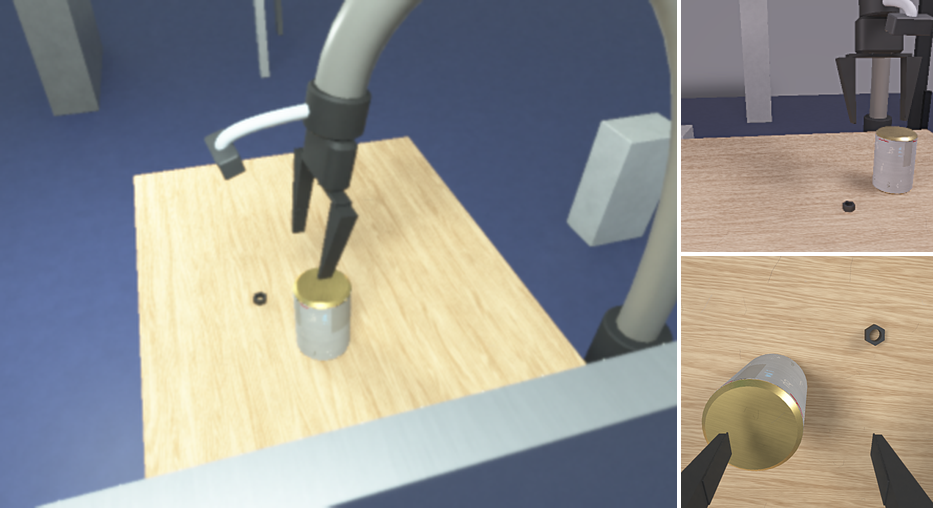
Prompt: Estimate the true distance between the nut located at (880, 338) and the can located at (760, 412). Answer in m.
Response: The vector from the nut located at (880, 338) to the can located at (760, 412) has a length of 0.15 meters.

Prompt: Now find how far pixel (788, 297) is from pixel (696, 399). Answer in m.
Response: The distance separating pixel (696, 399) and pixel (788, 297) is roughly 0.15 meters.

Prompt: how far pixel (817, 324) from pixel (727, 471)
Answer in m.
Response: Straight-line distance, pixel (817, 324) to pixel (727, 471): 0.21 meters.

Prompt: between the can located at (760, 412) and the nut located at (880, 338) which is further from camera
Response: Of the can located at (760, 412) and the nut located at (880, 338), the one farther from the camera is the nut.

Prompt: If I'm looking through this camera, how far away is pixel (696, 399), in m?
Response: The z-distance from the camera to pixel (696, 399) is 0.30 meters.

Prompt: camera to pixel (754, 311) distance pls
Answer in m.
Response: The estimated depth of pixel (754, 311) from the camera is 0.27 meters.

Prompt: Let me know the depth of pixel (830, 358). Answer in m.
Response: Along the camera's viewing axis, pixel (830, 358) is 0.28 meters out.

